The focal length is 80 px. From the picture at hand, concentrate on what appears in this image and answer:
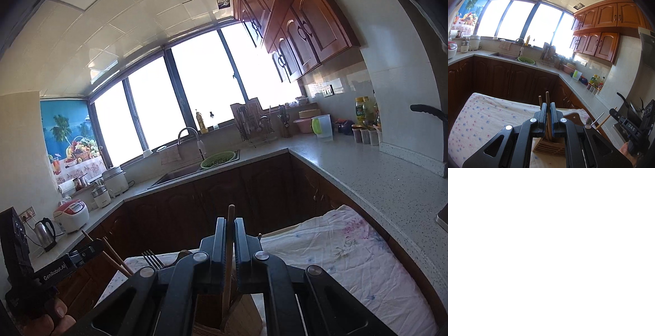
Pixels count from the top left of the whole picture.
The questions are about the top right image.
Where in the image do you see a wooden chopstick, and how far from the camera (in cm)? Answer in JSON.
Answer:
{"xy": [547, 98], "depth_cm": 13.5}

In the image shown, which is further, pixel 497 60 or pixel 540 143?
pixel 497 60

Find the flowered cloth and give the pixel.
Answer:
(480, 116)

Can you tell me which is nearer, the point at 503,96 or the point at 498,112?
the point at 498,112

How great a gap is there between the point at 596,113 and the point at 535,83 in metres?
0.95

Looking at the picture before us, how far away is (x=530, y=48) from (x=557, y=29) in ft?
2.62

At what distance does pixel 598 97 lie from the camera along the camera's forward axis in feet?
2.64

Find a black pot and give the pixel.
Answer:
(634, 110)

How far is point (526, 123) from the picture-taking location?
2.87 inches

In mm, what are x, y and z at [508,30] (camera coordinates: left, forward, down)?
(877, 1327, -1226)

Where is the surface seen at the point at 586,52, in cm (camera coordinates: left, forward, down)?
(-61.4, 107.2, -50.8)

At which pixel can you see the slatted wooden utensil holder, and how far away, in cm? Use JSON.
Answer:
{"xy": [550, 147], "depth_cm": 17.7}

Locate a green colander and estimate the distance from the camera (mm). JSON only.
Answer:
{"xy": [526, 60], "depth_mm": 1257}

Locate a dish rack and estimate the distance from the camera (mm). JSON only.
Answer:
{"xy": [548, 54], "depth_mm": 1399}

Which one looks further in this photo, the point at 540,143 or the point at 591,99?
the point at 591,99

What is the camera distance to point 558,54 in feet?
5.46

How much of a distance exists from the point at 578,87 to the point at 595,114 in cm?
47.9

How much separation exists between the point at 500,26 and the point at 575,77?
6.422 ft

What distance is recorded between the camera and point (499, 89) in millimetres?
1134

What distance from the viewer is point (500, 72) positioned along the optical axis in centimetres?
102.1

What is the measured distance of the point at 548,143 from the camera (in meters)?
0.17

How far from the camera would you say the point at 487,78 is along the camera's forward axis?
100.6cm

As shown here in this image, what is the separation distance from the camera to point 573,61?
188.1cm
